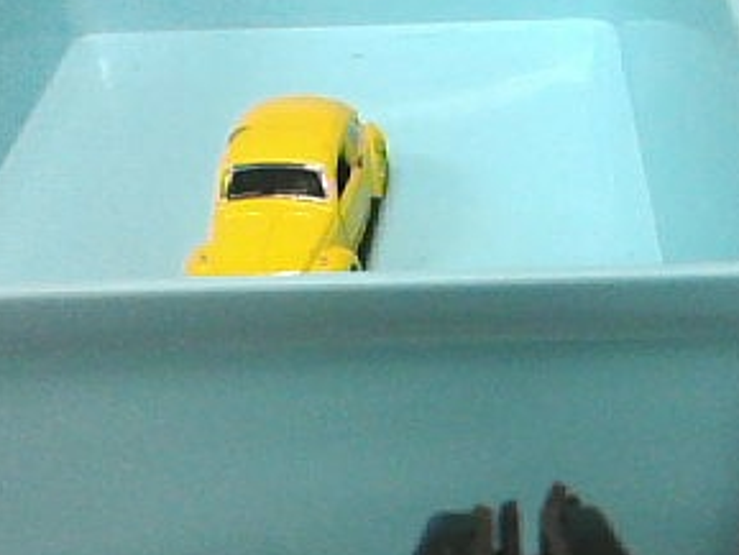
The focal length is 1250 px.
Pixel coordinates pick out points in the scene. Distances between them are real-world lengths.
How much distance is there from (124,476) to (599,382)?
0.304ft

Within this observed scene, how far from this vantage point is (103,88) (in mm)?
496

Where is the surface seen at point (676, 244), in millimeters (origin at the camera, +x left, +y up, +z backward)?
(-88, 10, -352)

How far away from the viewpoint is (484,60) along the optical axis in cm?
49.1

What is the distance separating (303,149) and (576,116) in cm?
12.6

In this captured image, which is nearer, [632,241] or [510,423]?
[510,423]

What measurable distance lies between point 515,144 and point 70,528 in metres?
0.233

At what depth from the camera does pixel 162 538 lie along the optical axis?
0.846ft

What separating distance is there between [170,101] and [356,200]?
13.4 centimetres

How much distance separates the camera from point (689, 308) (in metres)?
0.208

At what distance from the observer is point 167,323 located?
0.715 ft

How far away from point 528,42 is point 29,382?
318 mm

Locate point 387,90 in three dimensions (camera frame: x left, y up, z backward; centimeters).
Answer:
(-0.7, 7.0, -47.7)

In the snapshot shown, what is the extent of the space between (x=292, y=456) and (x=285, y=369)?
0.023m

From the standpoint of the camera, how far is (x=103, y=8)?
52.5 cm

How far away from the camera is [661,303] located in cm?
20.8

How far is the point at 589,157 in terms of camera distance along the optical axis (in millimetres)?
427

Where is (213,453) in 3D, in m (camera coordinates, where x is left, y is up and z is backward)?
(0.029, -0.033, -0.240)

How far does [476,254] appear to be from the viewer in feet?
1.273
